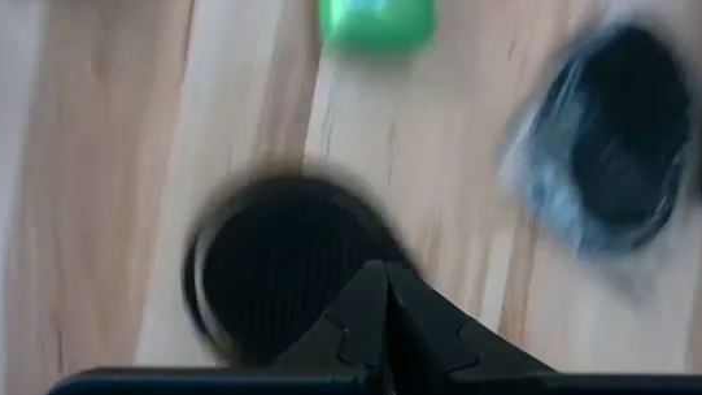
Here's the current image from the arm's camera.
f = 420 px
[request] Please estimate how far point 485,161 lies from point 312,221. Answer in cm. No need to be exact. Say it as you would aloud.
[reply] Seven centimetres.
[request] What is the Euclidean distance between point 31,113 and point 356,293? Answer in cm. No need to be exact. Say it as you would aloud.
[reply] Thirteen centimetres.
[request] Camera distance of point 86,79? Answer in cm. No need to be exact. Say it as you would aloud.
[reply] Fourteen centimetres.
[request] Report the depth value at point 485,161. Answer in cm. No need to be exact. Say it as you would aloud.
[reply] Seventeen centimetres.
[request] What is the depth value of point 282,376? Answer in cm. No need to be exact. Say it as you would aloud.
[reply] Three centimetres.
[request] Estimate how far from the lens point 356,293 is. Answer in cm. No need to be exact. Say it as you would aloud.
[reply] Eight centimetres.
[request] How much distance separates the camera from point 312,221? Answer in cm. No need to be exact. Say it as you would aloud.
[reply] Fifteen centimetres.
